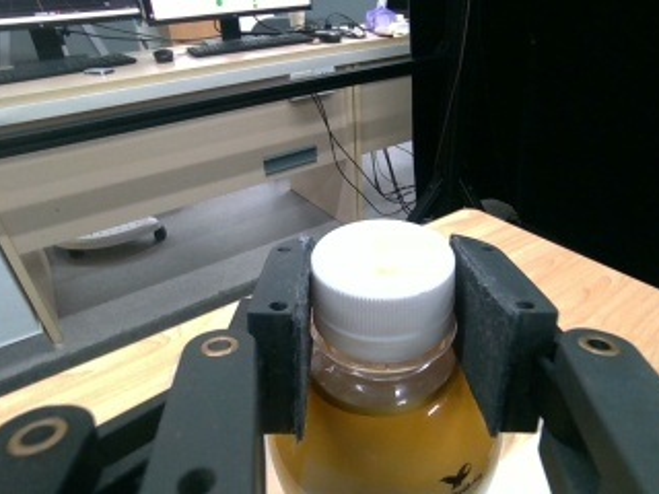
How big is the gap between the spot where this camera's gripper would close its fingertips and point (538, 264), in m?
0.533

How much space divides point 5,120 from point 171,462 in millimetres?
1334

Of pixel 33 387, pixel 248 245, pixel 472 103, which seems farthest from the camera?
pixel 248 245

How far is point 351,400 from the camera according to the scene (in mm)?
87

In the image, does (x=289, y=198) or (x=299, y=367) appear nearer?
(x=299, y=367)

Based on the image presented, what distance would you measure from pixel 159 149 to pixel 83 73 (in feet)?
0.995

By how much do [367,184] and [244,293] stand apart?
704 mm

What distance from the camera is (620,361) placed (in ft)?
0.207

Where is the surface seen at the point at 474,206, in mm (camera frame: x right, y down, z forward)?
(522, -144, 1601)

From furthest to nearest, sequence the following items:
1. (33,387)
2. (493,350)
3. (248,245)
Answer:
(248,245) > (33,387) > (493,350)

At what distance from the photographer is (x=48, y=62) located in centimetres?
142.8

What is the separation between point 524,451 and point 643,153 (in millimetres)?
1256

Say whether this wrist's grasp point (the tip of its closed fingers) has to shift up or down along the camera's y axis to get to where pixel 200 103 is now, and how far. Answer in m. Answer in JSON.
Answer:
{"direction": "up", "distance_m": 0.343}

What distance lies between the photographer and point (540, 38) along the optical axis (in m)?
1.365

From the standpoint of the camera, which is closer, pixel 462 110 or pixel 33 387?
pixel 33 387

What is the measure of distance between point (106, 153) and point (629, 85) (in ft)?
4.791

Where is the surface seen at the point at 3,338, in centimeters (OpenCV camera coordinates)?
(-96.2, 27.0, 131.7)

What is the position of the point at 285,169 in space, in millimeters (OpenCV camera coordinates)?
(-158, -278, 1613)

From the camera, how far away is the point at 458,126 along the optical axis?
1470 millimetres

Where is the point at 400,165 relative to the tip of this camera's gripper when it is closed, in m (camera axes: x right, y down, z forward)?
(0.313, -0.377, 1.916)

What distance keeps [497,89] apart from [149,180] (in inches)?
46.00

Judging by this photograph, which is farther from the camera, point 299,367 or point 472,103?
point 472,103

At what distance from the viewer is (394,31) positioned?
1662mm

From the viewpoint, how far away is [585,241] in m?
1.462

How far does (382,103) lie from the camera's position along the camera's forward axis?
5.625ft

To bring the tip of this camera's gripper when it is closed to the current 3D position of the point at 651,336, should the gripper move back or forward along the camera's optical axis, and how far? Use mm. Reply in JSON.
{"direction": "forward", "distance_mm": 341}

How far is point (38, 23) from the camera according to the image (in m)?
1.312
